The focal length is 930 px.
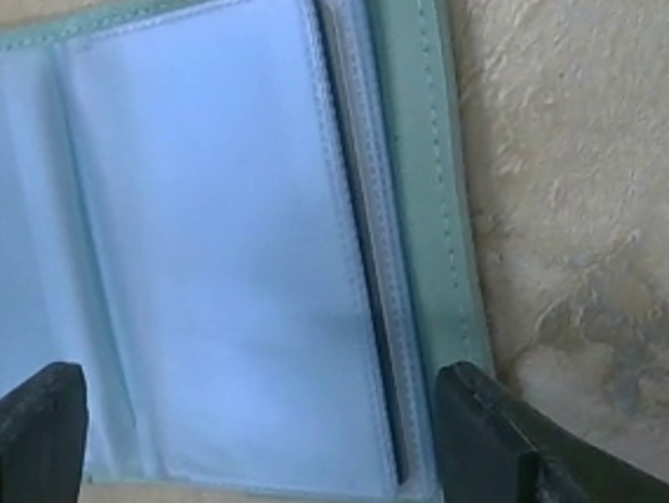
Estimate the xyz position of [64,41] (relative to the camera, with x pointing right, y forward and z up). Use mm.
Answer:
(-53, 180, 41)

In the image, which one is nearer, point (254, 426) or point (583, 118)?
point (583, 118)

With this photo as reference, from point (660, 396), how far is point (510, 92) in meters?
0.055

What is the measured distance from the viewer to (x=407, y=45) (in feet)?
0.488

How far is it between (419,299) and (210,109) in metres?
0.050

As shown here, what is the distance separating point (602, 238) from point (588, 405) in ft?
0.095

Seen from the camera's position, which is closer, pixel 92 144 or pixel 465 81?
pixel 465 81

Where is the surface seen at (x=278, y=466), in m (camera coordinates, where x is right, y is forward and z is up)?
(-0.011, 0.177, -0.042)

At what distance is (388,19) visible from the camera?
14.9 centimetres

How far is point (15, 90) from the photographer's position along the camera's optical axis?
18.5 cm

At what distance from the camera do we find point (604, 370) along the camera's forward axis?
0.155 m

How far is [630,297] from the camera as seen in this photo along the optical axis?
5.91 inches

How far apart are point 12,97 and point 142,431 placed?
75 millimetres

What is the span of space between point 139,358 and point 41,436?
0.247 feet

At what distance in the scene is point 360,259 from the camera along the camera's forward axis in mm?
157

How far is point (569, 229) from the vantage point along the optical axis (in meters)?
0.152

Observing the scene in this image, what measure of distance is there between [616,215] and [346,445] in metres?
0.062

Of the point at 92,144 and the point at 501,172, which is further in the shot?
the point at 92,144

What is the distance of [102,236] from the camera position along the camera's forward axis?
0.186m

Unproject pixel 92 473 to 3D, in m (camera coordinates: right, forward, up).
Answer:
(-0.056, 0.207, -0.051)

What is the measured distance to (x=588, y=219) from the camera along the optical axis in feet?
0.493
